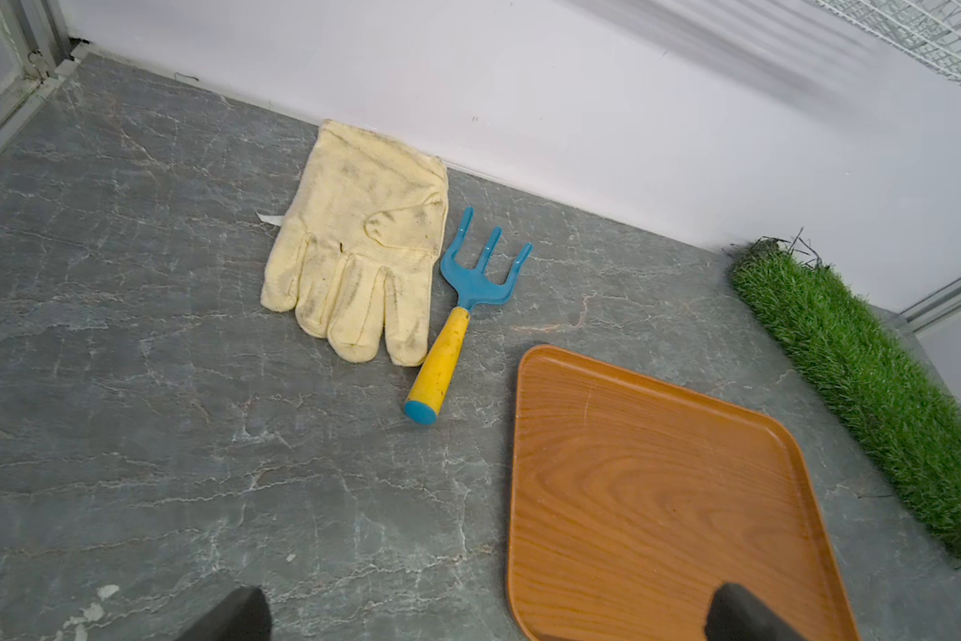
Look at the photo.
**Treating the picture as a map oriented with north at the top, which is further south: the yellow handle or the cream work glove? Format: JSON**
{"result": "the yellow handle"}

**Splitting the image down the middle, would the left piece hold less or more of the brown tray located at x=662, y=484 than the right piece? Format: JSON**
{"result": "less"}

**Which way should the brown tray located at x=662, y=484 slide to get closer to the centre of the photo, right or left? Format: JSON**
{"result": "left"}

